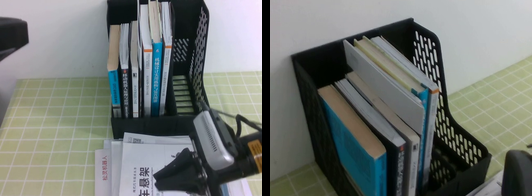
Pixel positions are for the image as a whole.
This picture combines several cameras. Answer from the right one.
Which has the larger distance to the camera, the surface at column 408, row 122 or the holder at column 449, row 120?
holder at column 449, row 120
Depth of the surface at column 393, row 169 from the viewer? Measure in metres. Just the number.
0.424
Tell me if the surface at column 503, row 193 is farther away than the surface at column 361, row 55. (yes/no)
no
